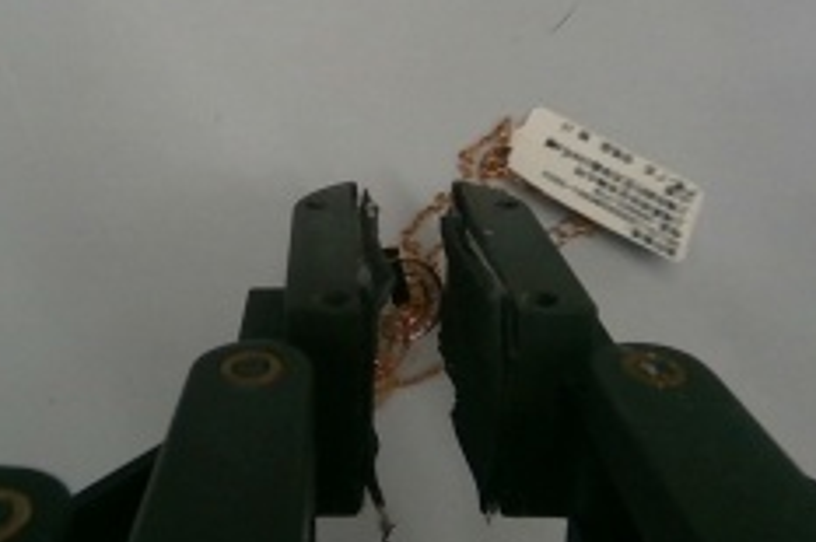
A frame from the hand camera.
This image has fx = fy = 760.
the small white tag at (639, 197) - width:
0.5in
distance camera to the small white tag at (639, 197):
4.7in
